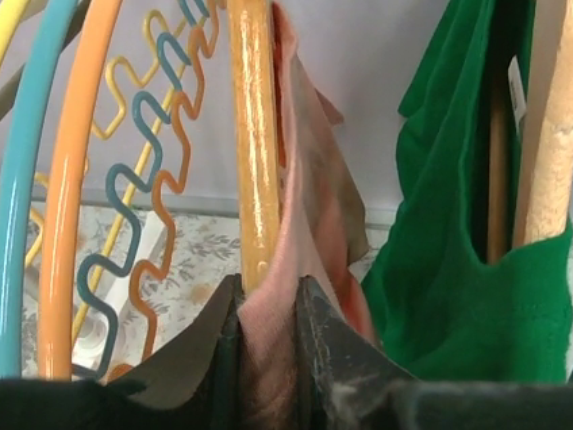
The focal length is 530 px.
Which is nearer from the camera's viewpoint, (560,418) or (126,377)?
(560,418)

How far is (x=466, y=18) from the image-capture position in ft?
0.985

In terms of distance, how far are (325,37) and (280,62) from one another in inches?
13.97

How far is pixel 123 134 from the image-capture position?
67.2 centimetres

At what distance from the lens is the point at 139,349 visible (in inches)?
24.64

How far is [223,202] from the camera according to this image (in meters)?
0.732

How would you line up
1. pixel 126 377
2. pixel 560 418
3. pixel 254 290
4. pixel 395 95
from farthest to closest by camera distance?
pixel 395 95 → pixel 254 290 → pixel 126 377 → pixel 560 418

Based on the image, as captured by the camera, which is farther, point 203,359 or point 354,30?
point 354,30

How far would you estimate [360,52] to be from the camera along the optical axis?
1.591 feet

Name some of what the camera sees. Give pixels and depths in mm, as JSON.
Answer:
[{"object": "green shirt", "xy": [472, 241], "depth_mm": 263}]

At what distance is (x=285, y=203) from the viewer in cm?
13.6

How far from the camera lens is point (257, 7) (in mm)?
140

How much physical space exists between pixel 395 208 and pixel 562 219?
0.506 metres

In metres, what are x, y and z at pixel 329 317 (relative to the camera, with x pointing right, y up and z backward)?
(0.009, -0.022, -0.112)

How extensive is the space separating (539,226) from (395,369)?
9.6 centimetres

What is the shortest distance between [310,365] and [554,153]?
0.100 m

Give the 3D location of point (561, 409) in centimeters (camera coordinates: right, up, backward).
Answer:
(1.7, -1.2, -3.3)

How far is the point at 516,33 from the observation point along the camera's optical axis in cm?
24.6
